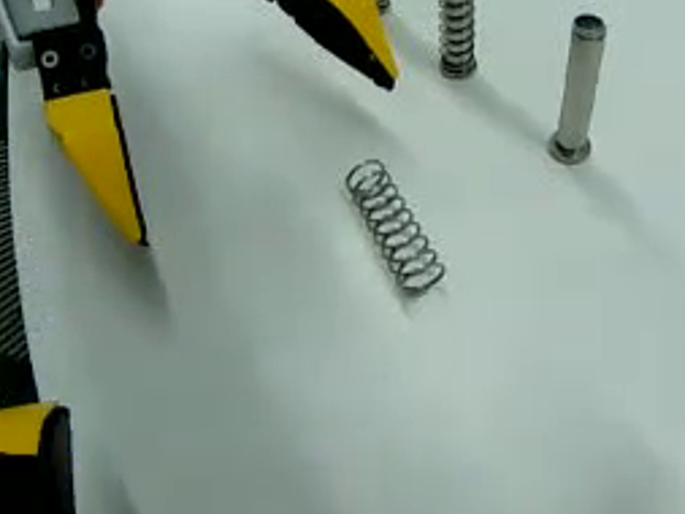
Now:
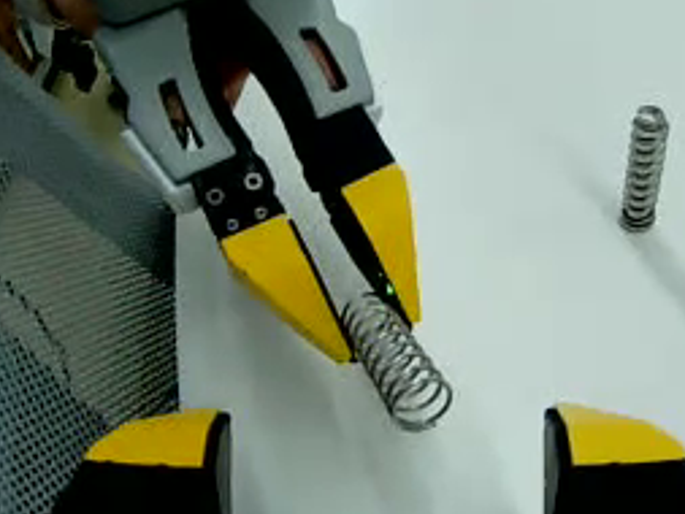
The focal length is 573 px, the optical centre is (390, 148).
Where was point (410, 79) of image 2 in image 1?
out of view
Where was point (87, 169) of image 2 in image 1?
out of view
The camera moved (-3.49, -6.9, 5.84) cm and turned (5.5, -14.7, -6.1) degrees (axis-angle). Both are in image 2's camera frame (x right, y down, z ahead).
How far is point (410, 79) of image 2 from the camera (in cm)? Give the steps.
In image 1: out of view, so can't triangulate
Depth ≈ 37.5 cm
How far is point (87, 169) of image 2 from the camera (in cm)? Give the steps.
In image 1: out of view, so can't triangulate
Depth ≈ 28.5 cm
